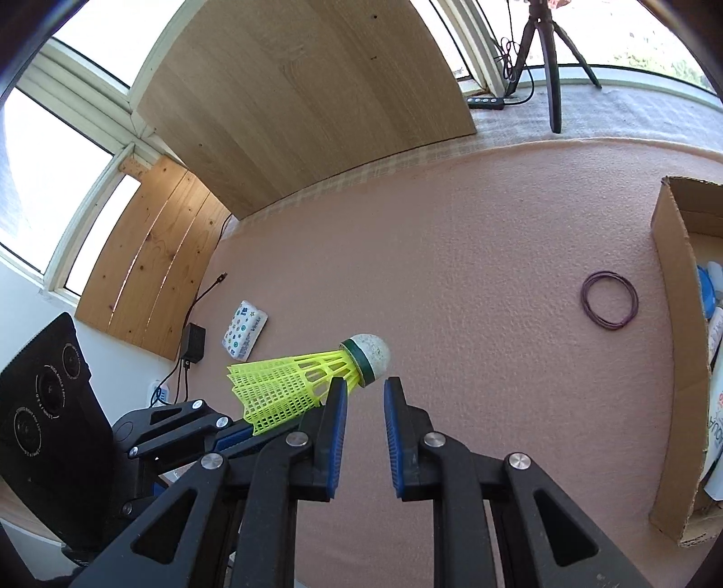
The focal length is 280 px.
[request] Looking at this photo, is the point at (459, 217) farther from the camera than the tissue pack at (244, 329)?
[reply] no
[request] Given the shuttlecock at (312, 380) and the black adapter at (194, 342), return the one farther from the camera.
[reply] The black adapter.
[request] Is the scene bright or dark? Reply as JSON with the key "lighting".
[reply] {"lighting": "bright"}
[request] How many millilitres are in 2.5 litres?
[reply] 2,500 millilitres
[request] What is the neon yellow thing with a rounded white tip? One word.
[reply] Shuttlecock
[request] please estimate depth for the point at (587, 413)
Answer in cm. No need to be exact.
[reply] It's 14 centimeters away.
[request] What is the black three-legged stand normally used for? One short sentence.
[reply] It holds a camera or similar device steady.
